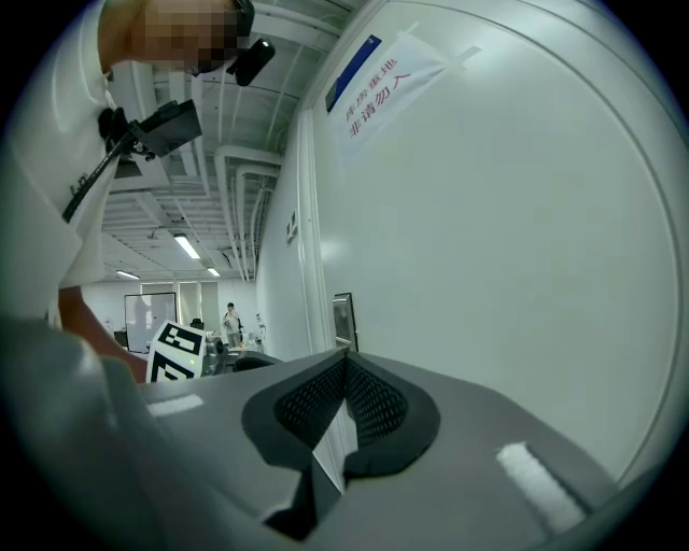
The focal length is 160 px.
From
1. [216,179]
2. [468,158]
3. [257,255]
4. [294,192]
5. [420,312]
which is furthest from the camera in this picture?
[257,255]

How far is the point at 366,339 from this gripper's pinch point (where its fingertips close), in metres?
0.206

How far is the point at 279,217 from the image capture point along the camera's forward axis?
3.427 feet

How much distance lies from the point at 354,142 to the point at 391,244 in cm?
25.4

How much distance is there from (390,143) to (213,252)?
11.994 ft

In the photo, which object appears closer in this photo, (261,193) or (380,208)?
(380,208)

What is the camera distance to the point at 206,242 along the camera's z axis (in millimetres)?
2459

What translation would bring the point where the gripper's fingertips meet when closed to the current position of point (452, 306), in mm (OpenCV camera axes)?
(126, -17, 54)

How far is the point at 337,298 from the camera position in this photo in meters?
0.372

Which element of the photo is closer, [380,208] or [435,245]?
[435,245]

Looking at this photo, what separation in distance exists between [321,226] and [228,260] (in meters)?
3.590

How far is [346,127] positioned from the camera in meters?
0.322

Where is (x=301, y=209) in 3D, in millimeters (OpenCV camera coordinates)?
(-151, -222, 529)

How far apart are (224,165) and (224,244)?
2240mm

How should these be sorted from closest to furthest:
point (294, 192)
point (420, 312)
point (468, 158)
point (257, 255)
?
point (468, 158) → point (420, 312) → point (294, 192) → point (257, 255)

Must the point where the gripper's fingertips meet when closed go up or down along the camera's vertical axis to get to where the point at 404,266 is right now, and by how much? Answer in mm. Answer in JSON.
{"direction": "up", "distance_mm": 63}

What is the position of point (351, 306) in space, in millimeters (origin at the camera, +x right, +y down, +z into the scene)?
(12, 67, 330)

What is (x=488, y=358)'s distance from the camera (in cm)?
12.1

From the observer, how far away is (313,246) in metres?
0.479

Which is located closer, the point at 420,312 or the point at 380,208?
the point at 420,312

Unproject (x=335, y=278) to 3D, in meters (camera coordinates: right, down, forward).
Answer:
(-0.025, 0.011, 0.390)

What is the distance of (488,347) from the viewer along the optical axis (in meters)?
0.123

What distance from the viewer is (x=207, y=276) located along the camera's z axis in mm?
3112

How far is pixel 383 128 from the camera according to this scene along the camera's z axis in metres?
0.225

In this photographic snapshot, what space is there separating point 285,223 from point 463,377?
0.925 metres

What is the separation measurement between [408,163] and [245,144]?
1.556m

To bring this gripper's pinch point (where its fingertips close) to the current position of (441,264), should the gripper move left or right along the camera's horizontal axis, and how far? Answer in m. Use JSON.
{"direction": "right", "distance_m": 0.117}
